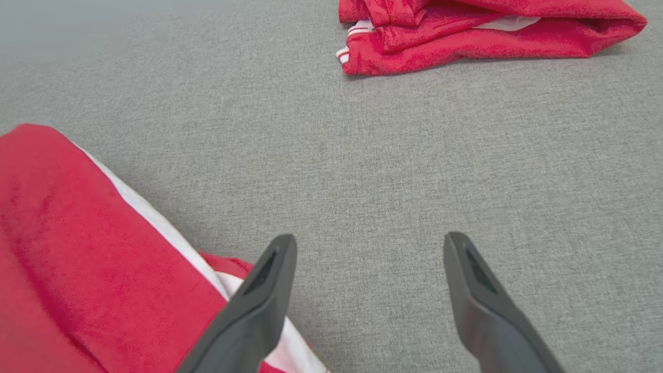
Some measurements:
How far is the garment seen at (x=22, y=273) from me, looking through this camera?
Answer:
16.5 cm
Depth reading at point (x=600, y=23)?
Answer:
24.0 cm
Please report the distance between the lens and point (x=557, y=189).
Answer:
19.7 cm
What's the z-distance of point (x=409, y=5) from the camera?
Answer:
26.4 cm
I'd like to know how much farther point (x=187, y=102) is than point (x=258, y=329) from where the camera is.
Answer:
22.2 cm
Estimate depth: point (x=615, y=20).
Answer:
23.4 cm
Is point (x=325, y=351) out past 40 cm from the camera? Answer yes or no.
Answer:
No
How far from the garment seen at (x=22, y=273) is point (x=258, y=329)?
Answer:
14.9 cm
